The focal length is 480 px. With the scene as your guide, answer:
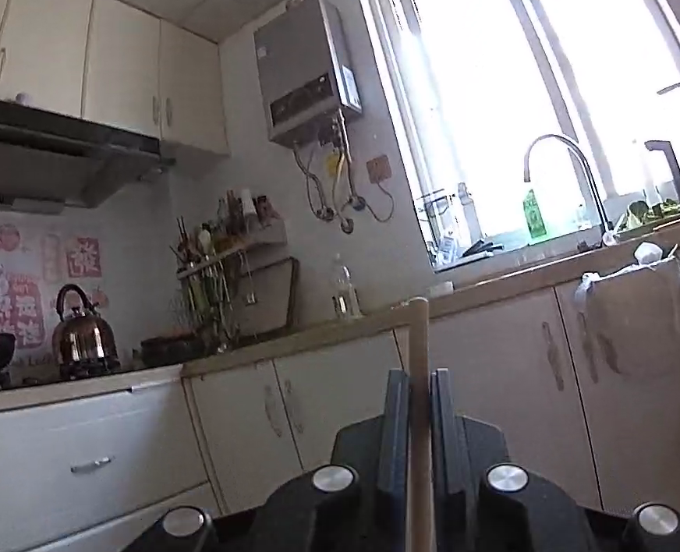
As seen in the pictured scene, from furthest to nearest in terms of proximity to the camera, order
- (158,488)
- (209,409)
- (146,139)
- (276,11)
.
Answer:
(276,11), (146,139), (209,409), (158,488)

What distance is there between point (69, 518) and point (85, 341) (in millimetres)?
621

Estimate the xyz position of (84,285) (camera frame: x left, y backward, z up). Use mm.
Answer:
(1051, -1769, -42)

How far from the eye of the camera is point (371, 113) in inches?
67.98

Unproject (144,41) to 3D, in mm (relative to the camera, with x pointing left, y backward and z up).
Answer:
(883, -1787, 989)

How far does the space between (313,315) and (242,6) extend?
1454 mm

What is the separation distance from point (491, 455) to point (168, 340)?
1.74 metres

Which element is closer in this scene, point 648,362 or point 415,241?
point 648,362

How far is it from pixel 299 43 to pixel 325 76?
214mm

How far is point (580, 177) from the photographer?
54.70 inches

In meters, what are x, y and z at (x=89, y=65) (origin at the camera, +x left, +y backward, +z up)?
(0.980, -1.517, 0.769)

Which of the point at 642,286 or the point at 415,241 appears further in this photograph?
the point at 415,241

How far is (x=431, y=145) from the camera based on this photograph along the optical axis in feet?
5.61

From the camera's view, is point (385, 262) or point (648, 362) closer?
point (648, 362)

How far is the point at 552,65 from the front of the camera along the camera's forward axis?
1.46 meters

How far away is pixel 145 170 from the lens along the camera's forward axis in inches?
67.50

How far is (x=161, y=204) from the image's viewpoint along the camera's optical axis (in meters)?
2.18

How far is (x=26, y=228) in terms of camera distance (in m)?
1.59

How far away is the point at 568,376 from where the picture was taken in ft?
2.83

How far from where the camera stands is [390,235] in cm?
167.0

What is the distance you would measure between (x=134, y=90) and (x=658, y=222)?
71.93 inches

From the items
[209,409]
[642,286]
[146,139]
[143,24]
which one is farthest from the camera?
[143,24]

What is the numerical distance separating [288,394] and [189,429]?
41.5 cm
